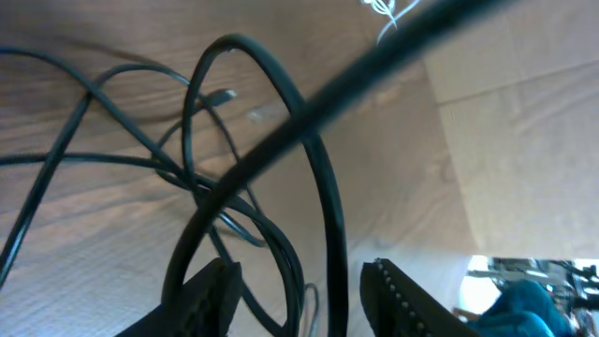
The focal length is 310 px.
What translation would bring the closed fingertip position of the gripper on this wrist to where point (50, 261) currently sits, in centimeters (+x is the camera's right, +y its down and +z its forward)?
(-15.9, 2.5, 9.6)

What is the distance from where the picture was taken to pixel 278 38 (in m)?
0.37

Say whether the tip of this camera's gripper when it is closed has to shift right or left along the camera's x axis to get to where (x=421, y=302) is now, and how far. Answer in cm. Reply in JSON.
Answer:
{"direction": "right", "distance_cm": 2.8}

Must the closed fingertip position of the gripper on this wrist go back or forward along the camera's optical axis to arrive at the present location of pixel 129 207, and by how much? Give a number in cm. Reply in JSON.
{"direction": "forward", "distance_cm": 13.2}

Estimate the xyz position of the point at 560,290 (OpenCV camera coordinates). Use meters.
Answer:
(1.481, 0.696, 1.724)

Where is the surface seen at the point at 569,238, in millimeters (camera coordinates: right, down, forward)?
(576, 149, 647)

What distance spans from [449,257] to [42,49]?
722 mm

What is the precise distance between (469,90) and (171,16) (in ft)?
2.03

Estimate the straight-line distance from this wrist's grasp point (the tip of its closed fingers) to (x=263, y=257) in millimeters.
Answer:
223

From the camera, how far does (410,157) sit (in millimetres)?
581

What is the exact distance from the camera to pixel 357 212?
0.43 meters

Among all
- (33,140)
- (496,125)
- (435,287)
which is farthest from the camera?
(496,125)

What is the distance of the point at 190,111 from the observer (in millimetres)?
271

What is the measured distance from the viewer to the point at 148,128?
0.24 meters

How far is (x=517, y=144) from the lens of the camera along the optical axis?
2.099 feet

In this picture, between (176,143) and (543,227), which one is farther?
(543,227)

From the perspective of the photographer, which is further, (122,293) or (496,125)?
(496,125)

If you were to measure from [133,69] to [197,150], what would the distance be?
0.08 m

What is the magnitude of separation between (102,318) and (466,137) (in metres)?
0.74

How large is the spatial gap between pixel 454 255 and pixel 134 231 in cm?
66.1

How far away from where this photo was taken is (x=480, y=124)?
2.195ft

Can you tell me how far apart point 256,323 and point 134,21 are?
291 millimetres

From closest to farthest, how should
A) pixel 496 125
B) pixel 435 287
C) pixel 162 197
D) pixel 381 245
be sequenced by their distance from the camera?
pixel 162 197 < pixel 381 245 < pixel 435 287 < pixel 496 125

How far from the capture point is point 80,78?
0.709 feet

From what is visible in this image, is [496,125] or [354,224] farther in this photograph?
[496,125]

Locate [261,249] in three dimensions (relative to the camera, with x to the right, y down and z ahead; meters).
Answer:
(-0.041, 0.081, 0.308)

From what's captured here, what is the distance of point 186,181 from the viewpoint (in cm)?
26.2
